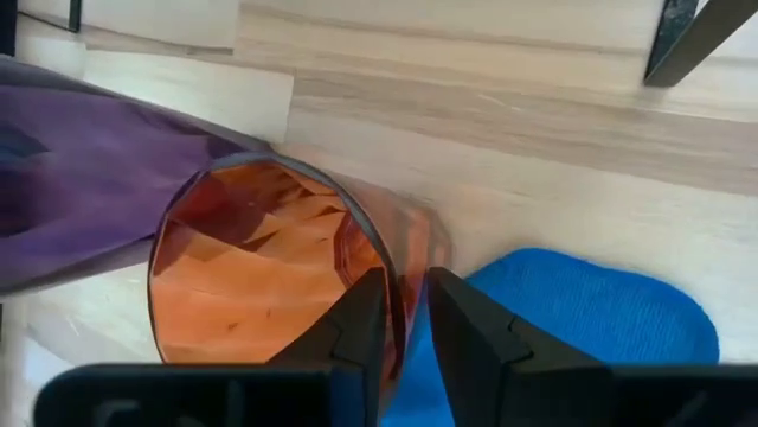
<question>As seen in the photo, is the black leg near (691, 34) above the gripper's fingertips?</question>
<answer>yes</answer>
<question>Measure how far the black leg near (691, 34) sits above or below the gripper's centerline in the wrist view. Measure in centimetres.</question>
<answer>up: 6.6</answer>
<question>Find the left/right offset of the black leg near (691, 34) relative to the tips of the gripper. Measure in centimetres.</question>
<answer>right: 7.9</answer>
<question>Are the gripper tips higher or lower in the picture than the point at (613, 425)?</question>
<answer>higher</answer>
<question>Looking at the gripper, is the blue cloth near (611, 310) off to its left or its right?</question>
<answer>right</answer>
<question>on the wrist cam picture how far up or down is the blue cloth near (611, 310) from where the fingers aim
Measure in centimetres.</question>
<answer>down: 4.3</answer>
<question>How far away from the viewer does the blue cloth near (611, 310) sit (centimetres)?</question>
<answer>16.8</answer>
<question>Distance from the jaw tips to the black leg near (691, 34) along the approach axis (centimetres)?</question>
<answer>2.3</answer>
